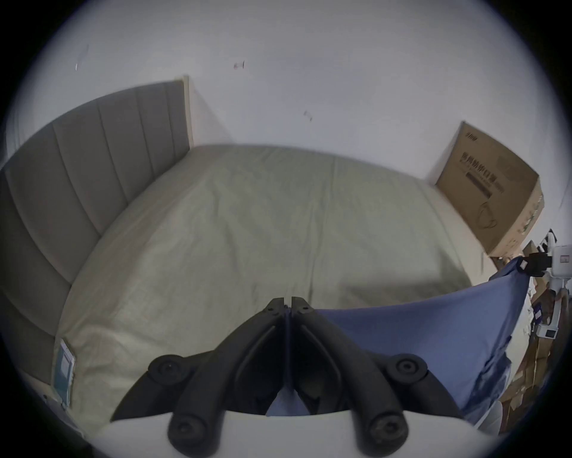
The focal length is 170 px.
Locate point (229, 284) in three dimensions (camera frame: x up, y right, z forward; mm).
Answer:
(-91, -95, 265)

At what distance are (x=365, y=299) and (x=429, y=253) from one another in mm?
283

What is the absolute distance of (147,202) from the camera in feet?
1.282

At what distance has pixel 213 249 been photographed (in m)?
0.310

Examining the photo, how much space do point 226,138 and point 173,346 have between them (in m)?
0.862

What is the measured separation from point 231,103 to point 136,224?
2.161 feet

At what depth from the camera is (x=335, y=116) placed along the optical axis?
0.652 metres

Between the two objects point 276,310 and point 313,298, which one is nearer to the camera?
point 276,310

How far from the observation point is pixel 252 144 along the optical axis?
761mm

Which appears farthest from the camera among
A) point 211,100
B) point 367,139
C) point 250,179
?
point 367,139

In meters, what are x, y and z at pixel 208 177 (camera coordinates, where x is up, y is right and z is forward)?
(0.169, -0.251, 0.498)

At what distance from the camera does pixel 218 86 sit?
0.554 meters

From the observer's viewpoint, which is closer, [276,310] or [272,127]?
[276,310]

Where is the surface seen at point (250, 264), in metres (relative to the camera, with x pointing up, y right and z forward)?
(-0.062, -0.064, 0.298)

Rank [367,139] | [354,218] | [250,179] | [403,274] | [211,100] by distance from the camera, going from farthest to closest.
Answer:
[367,139]
[211,100]
[250,179]
[354,218]
[403,274]

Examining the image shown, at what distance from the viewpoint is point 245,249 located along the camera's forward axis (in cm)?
31.8

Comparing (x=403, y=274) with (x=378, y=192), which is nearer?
(x=403, y=274)

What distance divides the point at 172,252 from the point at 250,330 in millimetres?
305

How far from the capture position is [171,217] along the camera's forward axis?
1.169 ft

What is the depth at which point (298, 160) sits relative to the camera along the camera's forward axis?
0.649 metres

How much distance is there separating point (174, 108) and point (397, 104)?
1.019 metres

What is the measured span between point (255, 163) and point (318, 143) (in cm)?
36.1

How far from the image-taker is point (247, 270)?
28.8 cm
